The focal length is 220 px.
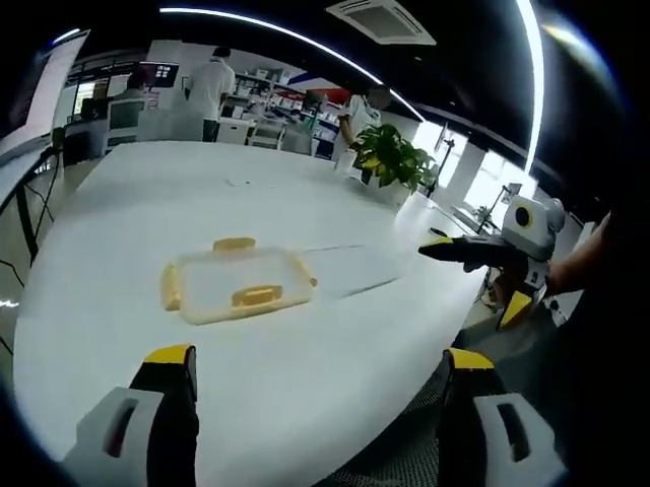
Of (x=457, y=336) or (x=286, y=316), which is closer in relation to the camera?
(x=286, y=316)

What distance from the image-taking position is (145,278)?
7.88 inches

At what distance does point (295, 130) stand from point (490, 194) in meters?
4.906

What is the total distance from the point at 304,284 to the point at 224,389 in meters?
0.181

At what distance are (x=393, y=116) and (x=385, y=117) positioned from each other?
30.3cm

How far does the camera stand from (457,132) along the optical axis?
4.479 m

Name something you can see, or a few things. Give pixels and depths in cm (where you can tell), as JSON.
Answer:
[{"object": "clear food container", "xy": [235, 288]}, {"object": "white table", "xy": [335, 218], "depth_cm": 54.7}]

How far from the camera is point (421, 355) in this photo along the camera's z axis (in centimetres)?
26.0

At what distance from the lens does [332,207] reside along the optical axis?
0.604m

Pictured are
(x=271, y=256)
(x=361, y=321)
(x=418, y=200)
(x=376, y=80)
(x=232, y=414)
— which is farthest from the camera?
(x=376, y=80)

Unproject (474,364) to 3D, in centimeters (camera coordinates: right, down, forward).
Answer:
(7.8, 5.7, 7.7)

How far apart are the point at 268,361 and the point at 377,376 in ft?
0.410

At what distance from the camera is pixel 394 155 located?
762mm

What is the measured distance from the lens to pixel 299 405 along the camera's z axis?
16.2cm

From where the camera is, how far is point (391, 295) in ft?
1.165

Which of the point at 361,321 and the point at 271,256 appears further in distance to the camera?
the point at 271,256

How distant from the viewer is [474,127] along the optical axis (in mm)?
3780

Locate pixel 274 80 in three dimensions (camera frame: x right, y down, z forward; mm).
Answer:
(-1273, -4618, 4343)
